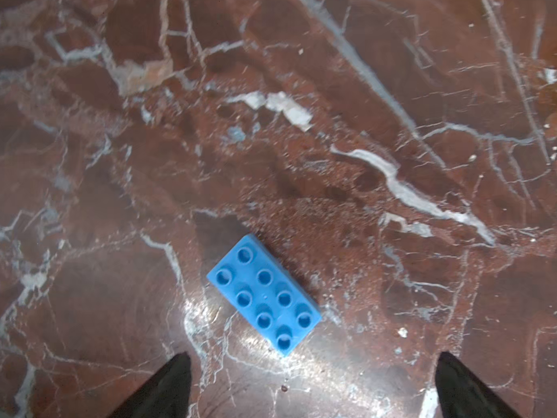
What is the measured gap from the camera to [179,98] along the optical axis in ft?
0.596

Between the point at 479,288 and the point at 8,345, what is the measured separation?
0.986 feet

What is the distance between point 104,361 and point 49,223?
0.284 feet

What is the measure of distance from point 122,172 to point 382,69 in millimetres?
177

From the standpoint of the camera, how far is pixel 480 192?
16.8 centimetres

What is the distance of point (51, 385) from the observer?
0.601 ft

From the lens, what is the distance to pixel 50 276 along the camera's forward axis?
0.184 meters

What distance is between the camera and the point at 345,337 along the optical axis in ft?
0.565

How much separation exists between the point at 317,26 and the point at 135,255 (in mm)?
179

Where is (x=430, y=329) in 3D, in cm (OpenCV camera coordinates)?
(10.2, 7.6, 16.9)

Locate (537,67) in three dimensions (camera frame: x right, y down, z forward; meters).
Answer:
(0.179, -0.091, 0.167)

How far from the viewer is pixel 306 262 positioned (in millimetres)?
175

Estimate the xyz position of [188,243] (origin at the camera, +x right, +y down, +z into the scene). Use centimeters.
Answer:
(-5.5, 2.1, 17.9)

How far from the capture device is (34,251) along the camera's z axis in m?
0.185

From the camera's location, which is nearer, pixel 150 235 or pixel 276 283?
pixel 276 283

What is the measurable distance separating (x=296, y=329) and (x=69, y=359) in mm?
143

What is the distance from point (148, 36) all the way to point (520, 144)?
253 millimetres

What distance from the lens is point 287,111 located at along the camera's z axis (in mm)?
177

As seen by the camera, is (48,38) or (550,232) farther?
(48,38)

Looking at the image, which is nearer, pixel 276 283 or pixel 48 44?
pixel 276 283

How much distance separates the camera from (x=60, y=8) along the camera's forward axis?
18.7cm
